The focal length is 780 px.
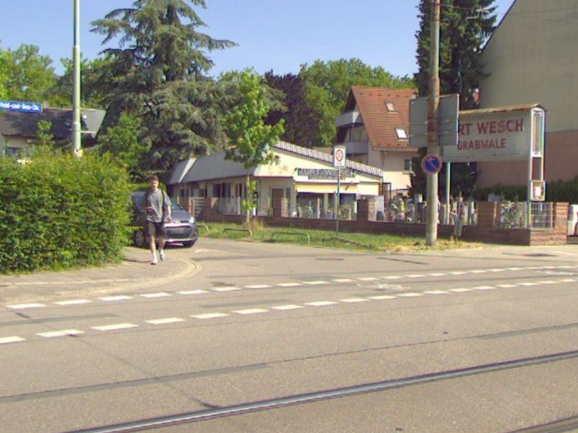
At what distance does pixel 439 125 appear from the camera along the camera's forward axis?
2458 centimetres

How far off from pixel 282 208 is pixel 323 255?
1901 centimetres

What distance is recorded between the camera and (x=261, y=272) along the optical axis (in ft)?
46.8

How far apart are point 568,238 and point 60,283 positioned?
20484 millimetres

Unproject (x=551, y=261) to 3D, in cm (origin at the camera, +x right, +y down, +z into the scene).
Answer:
(603, 101, 1872)

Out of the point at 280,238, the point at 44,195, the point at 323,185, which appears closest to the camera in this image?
the point at 44,195

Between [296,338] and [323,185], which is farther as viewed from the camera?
[323,185]

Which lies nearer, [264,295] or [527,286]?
[264,295]

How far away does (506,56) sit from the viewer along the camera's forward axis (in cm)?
4609

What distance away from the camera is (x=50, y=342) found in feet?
24.3

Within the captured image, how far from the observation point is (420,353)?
298 inches

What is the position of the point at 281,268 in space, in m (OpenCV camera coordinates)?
(-0.17, 0.96, 14.86)

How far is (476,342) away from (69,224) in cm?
876

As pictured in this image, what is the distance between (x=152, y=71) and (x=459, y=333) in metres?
68.8

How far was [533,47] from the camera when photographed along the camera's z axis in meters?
44.5

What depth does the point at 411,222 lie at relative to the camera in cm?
3069

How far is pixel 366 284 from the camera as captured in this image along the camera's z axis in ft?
43.3

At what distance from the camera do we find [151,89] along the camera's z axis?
238 ft

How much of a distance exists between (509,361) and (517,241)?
19.0 m

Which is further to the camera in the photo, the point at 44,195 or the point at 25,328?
the point at 44,195

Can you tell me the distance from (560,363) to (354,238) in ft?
55.3

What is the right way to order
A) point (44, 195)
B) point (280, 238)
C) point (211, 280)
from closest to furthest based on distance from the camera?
point (211, 280), point (44, 195), point (280, 238)

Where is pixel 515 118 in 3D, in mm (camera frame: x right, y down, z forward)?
(7804, -3267, 27952)
